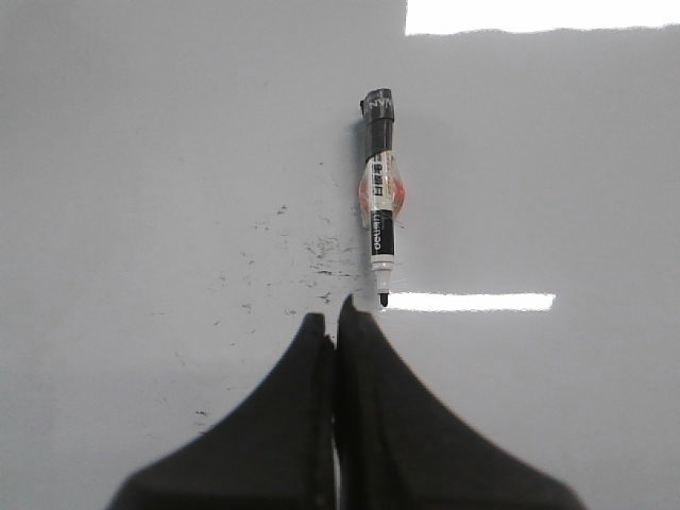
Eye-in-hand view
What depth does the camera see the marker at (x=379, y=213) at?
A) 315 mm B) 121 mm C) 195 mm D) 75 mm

A) 315 mm

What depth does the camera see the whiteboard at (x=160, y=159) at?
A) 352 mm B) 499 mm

A) 352 mm

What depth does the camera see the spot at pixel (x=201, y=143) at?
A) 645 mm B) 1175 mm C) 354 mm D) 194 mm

C) 354 mm

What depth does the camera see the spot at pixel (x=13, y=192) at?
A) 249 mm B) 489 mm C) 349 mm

C) 349 mm

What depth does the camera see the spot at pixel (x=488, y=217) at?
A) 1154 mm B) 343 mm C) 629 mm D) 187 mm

B) 343 mm

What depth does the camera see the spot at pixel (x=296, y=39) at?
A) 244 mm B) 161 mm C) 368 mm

C) 368 mm

